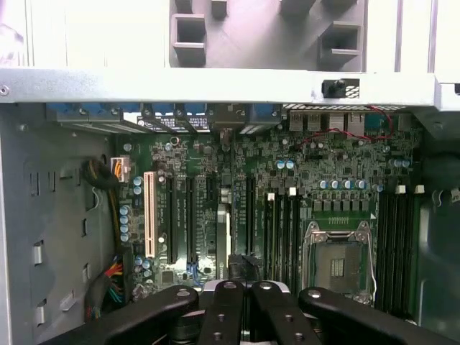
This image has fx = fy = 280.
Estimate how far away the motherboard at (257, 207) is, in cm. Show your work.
True size ≈ 27.4 cm
Endpoints: (120, 206), (379, 208)
Size in pixels = √((379 - 120)² + (208 - 206)²) = 259 px
Depth = focal length · true size / size in pixels = 280 · 27.4 / 259 = 29.6 cm
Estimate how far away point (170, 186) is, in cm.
28.7
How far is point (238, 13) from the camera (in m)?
0.297
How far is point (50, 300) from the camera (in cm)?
18.5
